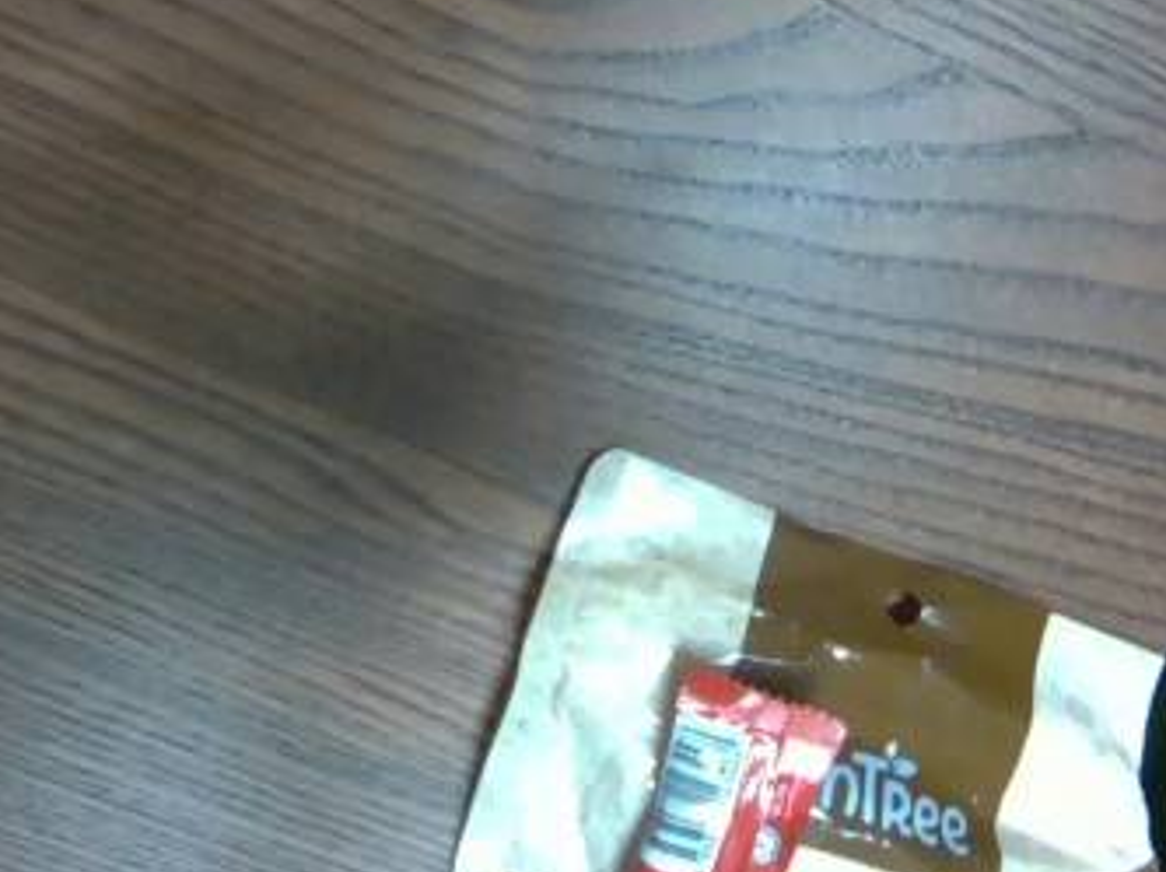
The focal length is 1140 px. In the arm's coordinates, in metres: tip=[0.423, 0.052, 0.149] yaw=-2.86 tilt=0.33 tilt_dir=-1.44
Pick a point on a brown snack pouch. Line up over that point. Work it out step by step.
Brown snack pouch: at (975, 807)
Where the gripper would land: (492, 363)
Error right in the image ~ 0.106 m
Error up in the image ~ -0.095 m
Image right, in the arm's axes = (cos(yaw), sin(yaw)) = (cos(-2.86), sin(-2.86)) = (-0.961, -0.278)
Image up, in the arm's axes = (-sin(yaw), cos(yaw)) = (0.278, -0.961)
Move = error right * image right + error up * image up = 0.106 * (-0.961, -0.278) + (-0.095) * (0.278, -0.961) = (-0.128, 0.062) m
Goal = tip + move = (0.423, 0.052) + (-0.128, 0.062) = (0.295, 0.114) m
Distance to move = sqrt((-0.128)**2 + 0.062**2) = 0.142 m
Lined up before the move (within 0.02 m)? 0.142 >= 0.02, so no
